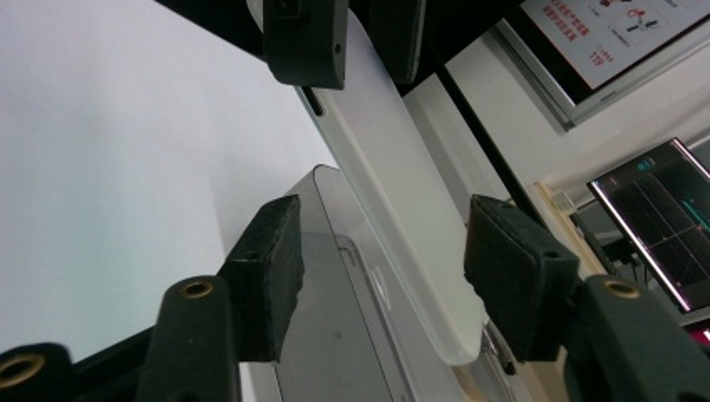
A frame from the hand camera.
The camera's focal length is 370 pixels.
Input: When you look at this picture and think about how far things are from the camera, which would you say is nearer, the phone case at pixel (394, 176) or the point at (308, 245)?
Output: The nearer one is the phone case at pixel (394, 176).
Input: Work out how far the phone case at pixel (394, 176) is from the point at (34, 193).
Output: Somewhere around 0.230m.
Input: How far back from the point at (64, 215) is the point at (67, 57) along the optical axis?
Output: The point at (67, 57) is farther by 0.064m.
Input: Estimate how far from the lens the point at (206, 235) is.
Output: Maybe 0.298m.
